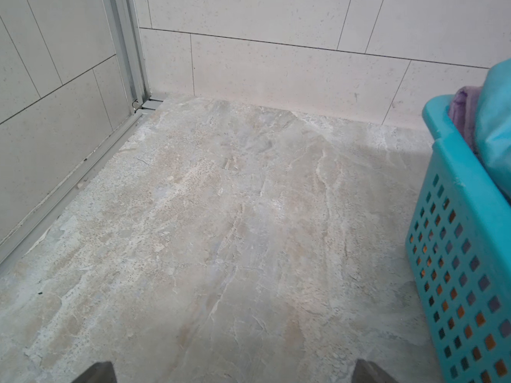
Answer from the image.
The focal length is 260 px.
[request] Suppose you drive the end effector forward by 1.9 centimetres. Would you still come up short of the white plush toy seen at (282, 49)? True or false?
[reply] no white plush toy in this image
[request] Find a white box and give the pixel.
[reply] not in view
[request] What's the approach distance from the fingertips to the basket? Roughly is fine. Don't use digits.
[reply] four centimetres
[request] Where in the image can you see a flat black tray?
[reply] flat black tray not found
